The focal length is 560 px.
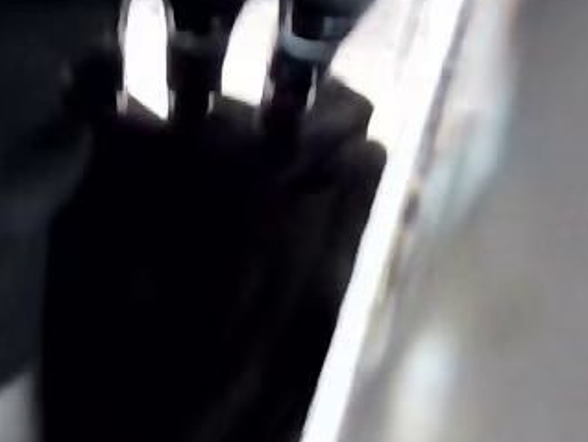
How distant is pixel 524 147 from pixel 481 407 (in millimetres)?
35

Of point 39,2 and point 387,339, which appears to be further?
point 387,339

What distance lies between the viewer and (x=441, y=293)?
3.20 inches

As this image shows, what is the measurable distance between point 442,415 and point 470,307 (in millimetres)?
14

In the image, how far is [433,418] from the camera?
0.245 feet

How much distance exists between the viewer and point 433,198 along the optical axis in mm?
90

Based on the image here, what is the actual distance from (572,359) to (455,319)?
0.54 inches

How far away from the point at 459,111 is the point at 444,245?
21mm

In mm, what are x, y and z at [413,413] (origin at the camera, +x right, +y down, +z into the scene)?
(15, 25, 76)

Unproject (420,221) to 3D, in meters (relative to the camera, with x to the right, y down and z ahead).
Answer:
(0.018, 0.000, 0.090)

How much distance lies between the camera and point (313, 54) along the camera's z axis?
118 mm

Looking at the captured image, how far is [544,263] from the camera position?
2.96 inches

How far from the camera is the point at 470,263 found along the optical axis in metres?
0.081

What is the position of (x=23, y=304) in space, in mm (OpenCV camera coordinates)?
(-28, 9, 54)

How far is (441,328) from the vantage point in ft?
0.257

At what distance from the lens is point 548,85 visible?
84mm

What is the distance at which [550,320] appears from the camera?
0.071 meters

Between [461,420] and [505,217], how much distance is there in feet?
0.089

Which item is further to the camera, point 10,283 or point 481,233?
point 481,233
